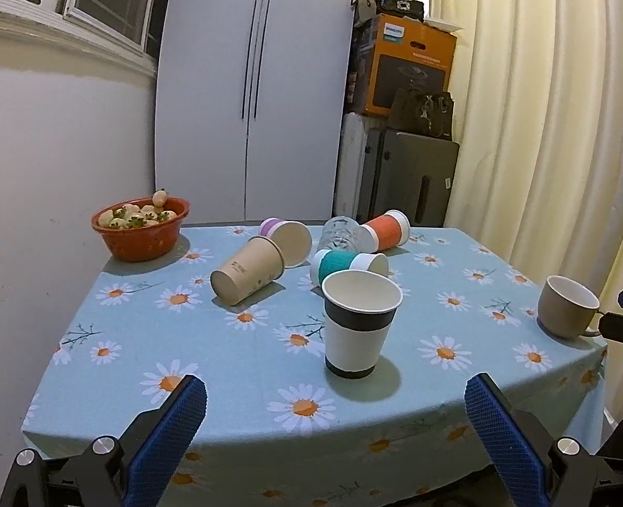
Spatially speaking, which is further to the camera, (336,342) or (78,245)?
(78,245)

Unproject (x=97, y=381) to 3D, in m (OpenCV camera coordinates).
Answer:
(-0.224, 0.122, 0.262)

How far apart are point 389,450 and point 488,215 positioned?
1195 mm

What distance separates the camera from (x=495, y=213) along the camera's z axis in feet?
3.867

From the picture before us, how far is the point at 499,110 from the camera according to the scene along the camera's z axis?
1115 mm

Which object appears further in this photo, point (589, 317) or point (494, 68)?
point (494, 68)

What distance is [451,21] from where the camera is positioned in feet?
4.260

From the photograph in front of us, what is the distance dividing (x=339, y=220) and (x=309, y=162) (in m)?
1.294

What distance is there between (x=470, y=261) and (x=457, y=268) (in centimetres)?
6.0

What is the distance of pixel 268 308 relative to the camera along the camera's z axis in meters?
0.413

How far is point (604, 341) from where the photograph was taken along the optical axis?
1.182ft

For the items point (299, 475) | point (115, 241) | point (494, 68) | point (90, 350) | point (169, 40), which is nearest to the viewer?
point (299, 475)

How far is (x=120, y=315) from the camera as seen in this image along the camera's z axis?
36.8 centimetres

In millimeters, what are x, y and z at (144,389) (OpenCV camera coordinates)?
(-165, 126, 266)

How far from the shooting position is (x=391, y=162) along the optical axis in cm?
132.8

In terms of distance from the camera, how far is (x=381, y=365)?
327 mm

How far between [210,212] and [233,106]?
592 mm

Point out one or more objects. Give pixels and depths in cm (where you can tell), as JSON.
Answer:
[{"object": "purple-banded cup", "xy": [288, 241], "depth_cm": 50.8}, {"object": "daisy tablecloth", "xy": [241, 357], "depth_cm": 32.5}, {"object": "orange-banded cup", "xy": [387, 229], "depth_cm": 58.2}, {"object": "black band", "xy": [362, 323]}, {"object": "teal-banded cup", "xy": [348, 265]}, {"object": "clear glass", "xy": [340, 235]}]
